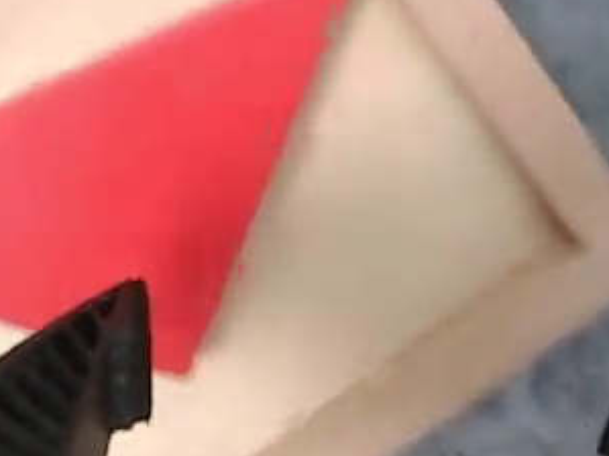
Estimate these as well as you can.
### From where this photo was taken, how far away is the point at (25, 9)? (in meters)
About 0.129 meters

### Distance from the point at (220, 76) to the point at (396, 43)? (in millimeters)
About 26 millimeters

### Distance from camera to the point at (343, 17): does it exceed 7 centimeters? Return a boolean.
True

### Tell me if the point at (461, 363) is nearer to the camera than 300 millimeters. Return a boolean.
True

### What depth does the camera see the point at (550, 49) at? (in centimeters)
About 14.1 centimeters

